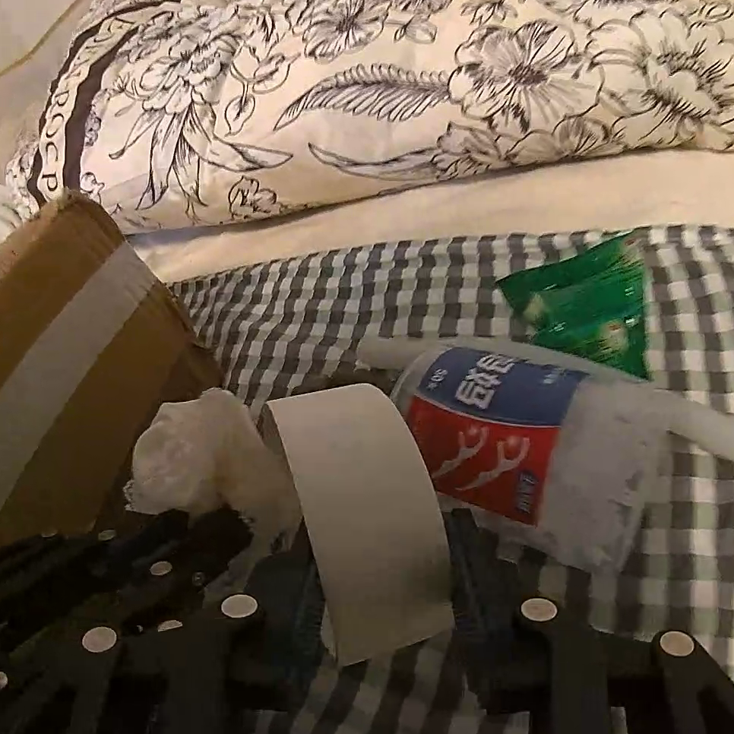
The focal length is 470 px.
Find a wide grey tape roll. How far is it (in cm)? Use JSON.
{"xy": [370, 507], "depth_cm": 10.1}
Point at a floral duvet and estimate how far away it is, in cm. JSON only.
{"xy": [433, 37], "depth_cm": 25.8}
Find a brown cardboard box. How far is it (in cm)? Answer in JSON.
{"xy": [15, 421], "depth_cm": 15.6}
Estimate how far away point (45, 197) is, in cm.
41.8
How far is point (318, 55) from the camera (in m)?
0.280
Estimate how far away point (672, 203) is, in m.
0.232
